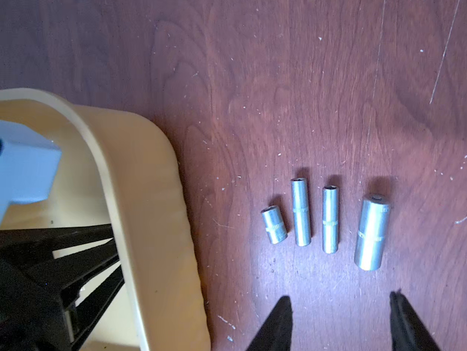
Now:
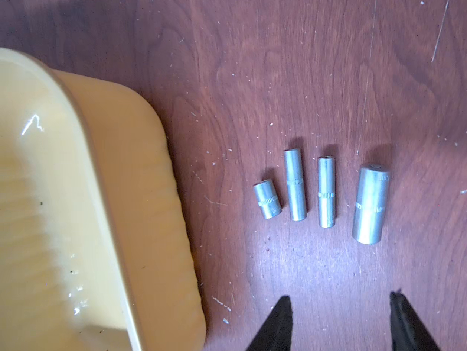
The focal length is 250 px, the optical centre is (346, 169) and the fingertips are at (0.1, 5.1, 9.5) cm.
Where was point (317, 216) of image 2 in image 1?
[321, 241]
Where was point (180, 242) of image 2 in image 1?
[189, 263]
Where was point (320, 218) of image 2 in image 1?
[324, 244]
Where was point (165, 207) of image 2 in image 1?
[176, 229]
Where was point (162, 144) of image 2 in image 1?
[174, 169]
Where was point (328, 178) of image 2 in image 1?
[332, 207]
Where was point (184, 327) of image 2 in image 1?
[192, 345]
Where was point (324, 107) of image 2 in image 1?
[329, 140]
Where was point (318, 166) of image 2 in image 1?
[323, 195]
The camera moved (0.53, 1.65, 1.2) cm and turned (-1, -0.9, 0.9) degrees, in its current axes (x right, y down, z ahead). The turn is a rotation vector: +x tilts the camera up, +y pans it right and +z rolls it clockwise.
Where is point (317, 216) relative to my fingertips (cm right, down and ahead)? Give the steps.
In image 1: (321, 241)
Lens distortion: small, but non-square pixels can throw off triangulation
Depth ≈ 18.1 cm
Right of the camera ≈ -2.1 cm
Down from the camera ≈ 3.2 cm
Offset = (right, down, depth) − fingertips = (-2.1, 3.2, 18.1) − (0.1, 5.1, 9.5) = (-2.2, -1.9, 8.6) cm
Would closing now pinch that exact spot? no
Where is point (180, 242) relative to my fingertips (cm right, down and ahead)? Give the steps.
In image 1: (189, 263)
Lens distortion: small, but non-square pixels can throw off triangulation
Depth ≈ 18.8 cm
Right of the camera ≈ -12.5 cm
Down from the camera ≈ 5.2 cm
Offset = (right, down, depth) − fingertips = (-12.5, 5.2, 18.8) − (0.1, 5.1, 9.5) = (-12.6, 0.1, 9.3) cm
Would closing now pinch that exact spot? no
